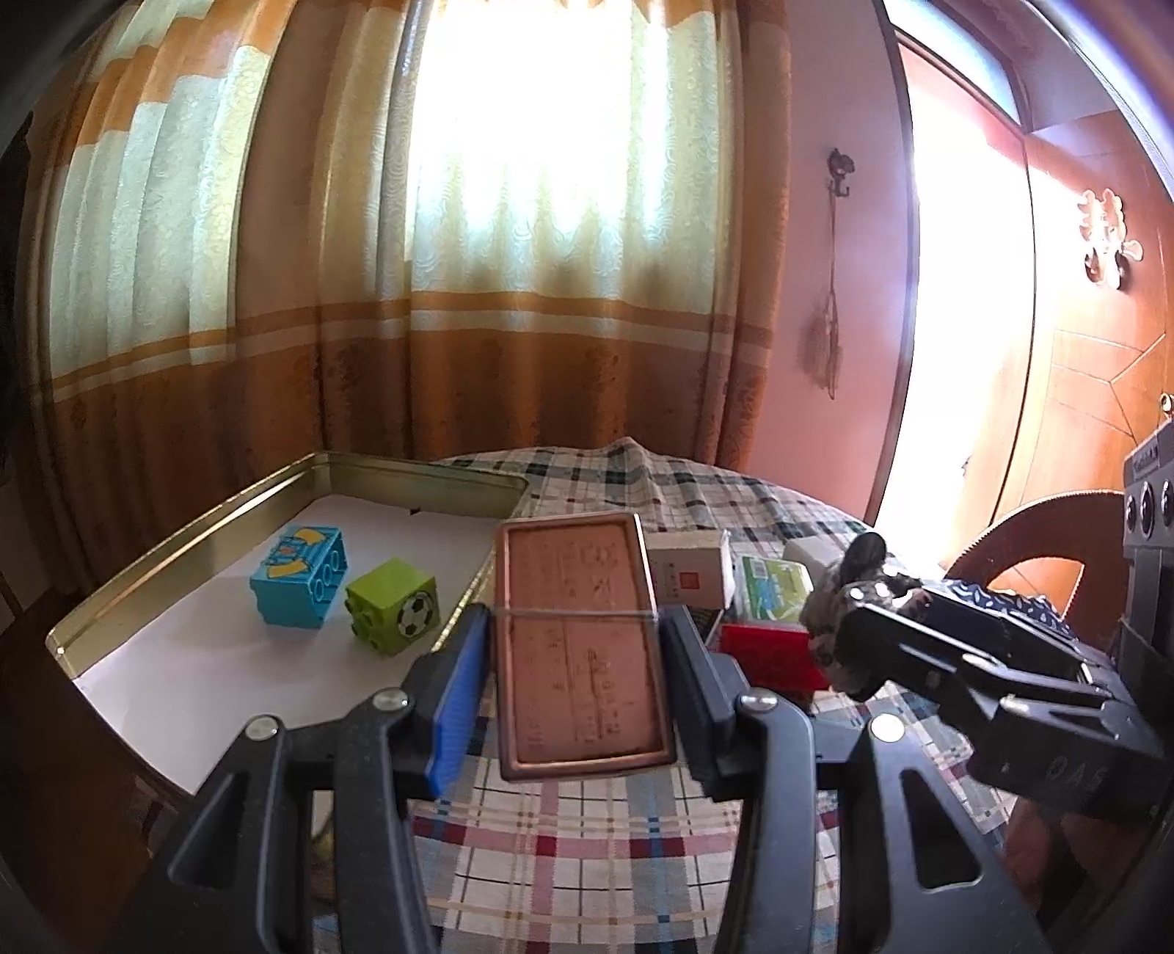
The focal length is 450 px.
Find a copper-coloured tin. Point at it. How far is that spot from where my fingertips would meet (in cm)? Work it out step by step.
Where the fingertips would meet: pixel (573, 619), depth: about 13.1 cm
Copper-coloured tin: pixel (580, 646), depth: about 10.7 cm
Ahead = object depth - fingertip depth = 10.7 - 13.1 = -2.4 cm
Right of the fingertips: about 0.2 cm
Down from the fingertips: about 0.1 cm
Distance = sqrt(ahead^2 + right^2 + down^2) = sqrt((-2.4)^2 + 0.2^2 + 0.1^2) = 2.4 cm
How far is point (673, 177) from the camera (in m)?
0.633
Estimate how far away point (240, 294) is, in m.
0.513
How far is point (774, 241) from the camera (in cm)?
59.9
